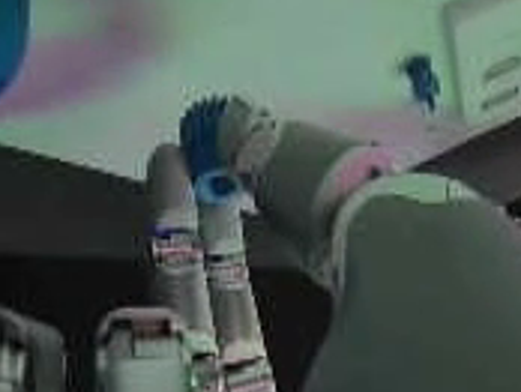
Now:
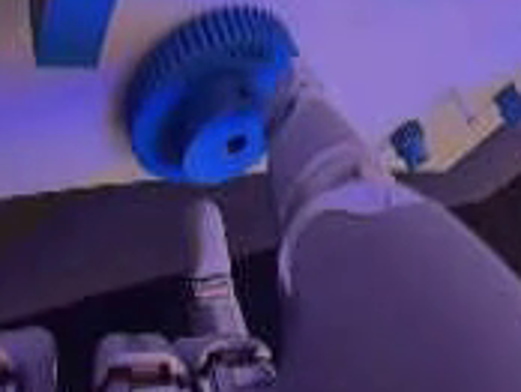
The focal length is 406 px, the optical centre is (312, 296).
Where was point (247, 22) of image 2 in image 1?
out of view
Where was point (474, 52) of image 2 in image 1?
[315, 80]
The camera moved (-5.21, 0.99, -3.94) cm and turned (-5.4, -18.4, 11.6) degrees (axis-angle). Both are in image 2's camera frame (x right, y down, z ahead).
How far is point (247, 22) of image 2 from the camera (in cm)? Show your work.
Match in image 1: out of view, so can't triangulate
Depth ≈ 10.4 cm
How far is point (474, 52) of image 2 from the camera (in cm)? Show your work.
Match in image 1: (315, 80)
Lens distortion: too large to triangulate
Depth ≈ 19.8 cm
